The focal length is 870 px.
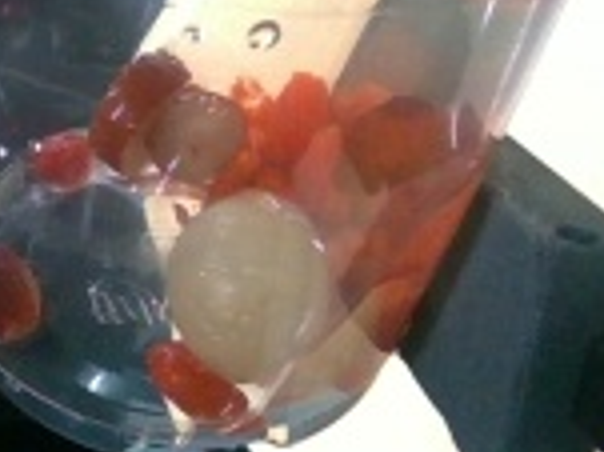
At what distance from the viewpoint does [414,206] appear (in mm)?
80

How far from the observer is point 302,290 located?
0.08 meters

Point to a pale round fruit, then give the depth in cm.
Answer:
(254, 282), 8.0 cm

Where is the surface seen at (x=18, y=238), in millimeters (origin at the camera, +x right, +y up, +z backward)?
(-26, -1, -78)

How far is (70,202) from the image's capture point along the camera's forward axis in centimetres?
7.5

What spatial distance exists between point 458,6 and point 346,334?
3.4 centimetres

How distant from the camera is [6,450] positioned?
133.0 cm

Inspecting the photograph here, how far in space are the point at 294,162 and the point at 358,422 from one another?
30.9 centimetres

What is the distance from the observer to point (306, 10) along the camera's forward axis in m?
0.07

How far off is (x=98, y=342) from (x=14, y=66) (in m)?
0.03

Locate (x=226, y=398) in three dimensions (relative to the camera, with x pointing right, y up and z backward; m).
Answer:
(-0.008, -0.017, -0.088)

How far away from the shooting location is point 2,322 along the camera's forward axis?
84 mm

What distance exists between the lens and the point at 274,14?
0.214 ft

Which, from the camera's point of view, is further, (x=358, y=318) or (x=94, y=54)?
(x=358, y=318)

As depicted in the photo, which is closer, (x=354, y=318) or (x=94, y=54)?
(x=94, y=54)

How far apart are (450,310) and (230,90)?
1.55 inches

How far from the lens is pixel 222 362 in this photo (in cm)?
8.5
